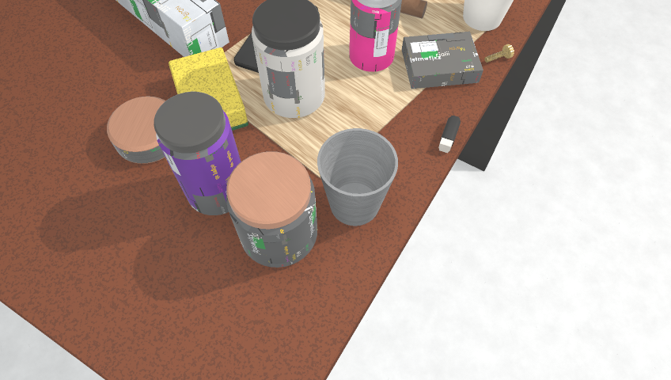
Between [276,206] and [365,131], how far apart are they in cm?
13.4

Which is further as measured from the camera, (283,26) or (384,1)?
(384,1)

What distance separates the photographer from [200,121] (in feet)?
1.63

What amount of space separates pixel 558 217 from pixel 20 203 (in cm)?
137.3

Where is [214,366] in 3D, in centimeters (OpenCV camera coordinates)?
(-12.3, 18.0, 52.4)

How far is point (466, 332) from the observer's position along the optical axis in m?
1.35

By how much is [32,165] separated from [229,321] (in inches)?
12.99

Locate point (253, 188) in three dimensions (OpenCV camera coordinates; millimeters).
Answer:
(-79, -1, 500)

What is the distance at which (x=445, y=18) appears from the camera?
0.77 meters

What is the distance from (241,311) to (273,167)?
0.16 metres

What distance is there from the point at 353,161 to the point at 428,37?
0.24 metres

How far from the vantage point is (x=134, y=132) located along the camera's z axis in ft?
2.06

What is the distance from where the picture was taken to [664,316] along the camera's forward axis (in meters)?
1.37

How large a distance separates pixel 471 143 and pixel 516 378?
657 mm

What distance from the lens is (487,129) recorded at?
4.742ft

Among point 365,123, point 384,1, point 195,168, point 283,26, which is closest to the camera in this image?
point 195,168

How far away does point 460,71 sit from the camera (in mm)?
683

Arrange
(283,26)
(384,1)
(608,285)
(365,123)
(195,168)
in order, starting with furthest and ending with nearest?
1. (608,285)
2. (365,123)
3. (384,1)
4. (283,26)
5. (195,168)

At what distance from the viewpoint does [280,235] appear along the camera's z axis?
501mm

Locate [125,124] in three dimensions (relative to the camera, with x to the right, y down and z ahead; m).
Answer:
(-0.258, -0.080, 0.632)

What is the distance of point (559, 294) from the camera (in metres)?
1.40

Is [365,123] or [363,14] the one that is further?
[365,123]
